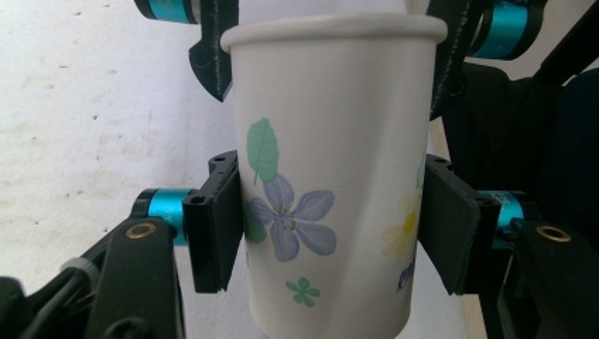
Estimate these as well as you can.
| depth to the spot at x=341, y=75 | 5.4 centimetres |
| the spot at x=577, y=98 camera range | 26.5 centimetres |
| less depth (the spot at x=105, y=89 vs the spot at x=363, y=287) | the spot at x=363, y=287 |
